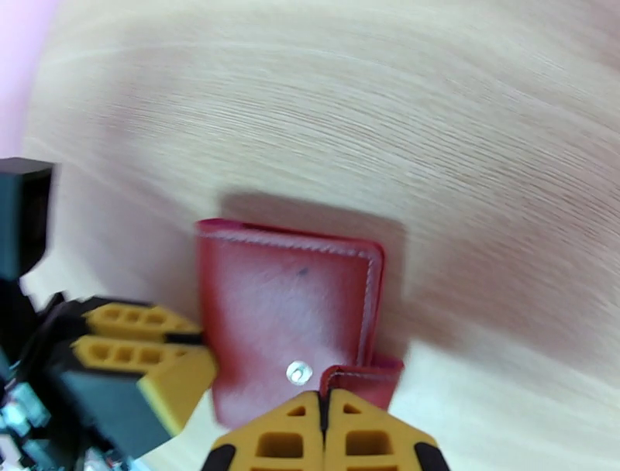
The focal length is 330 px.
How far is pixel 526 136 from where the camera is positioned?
0.082m

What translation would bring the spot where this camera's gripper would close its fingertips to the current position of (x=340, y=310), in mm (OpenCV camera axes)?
(4, -26, 21)

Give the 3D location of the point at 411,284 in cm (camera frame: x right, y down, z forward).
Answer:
(3.0, 1.4, 10.6)

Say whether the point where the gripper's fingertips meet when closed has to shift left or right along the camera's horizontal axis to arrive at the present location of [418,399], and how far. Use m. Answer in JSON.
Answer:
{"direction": "right", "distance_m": 0.035}

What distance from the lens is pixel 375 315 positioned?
10.9cm

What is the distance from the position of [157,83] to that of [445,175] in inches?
5.85

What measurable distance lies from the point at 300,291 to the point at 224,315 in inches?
1.48

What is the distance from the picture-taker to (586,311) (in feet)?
0.265

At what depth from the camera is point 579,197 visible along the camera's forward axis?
7.8 cm

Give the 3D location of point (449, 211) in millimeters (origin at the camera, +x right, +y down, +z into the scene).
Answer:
(40, -10, 97)

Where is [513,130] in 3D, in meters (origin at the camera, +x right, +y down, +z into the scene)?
(0.060, -0.035, 0.084)

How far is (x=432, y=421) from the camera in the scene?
0.363 ft

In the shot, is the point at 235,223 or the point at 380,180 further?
the point at 235,223

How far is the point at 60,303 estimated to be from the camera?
136 mm

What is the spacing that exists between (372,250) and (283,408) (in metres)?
0.056

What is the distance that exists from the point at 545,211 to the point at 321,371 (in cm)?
9.7

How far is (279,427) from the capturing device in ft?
0.227

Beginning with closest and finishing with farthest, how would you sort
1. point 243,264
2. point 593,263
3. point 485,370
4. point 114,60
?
point 593,263 → point 485,370 → point 243,264 → point 114,60

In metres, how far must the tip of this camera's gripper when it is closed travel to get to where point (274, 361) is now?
0.040

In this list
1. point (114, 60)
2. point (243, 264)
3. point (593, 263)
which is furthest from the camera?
point (114, 60)

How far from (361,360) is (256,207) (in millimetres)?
70

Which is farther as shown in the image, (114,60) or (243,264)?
(114,60)

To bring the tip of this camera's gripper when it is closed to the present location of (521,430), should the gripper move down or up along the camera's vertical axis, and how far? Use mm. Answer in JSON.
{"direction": "down", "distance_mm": 27}

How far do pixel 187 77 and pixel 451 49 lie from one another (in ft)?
0.386

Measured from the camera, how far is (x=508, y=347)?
3.74 inches

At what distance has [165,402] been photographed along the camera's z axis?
0.104 metres
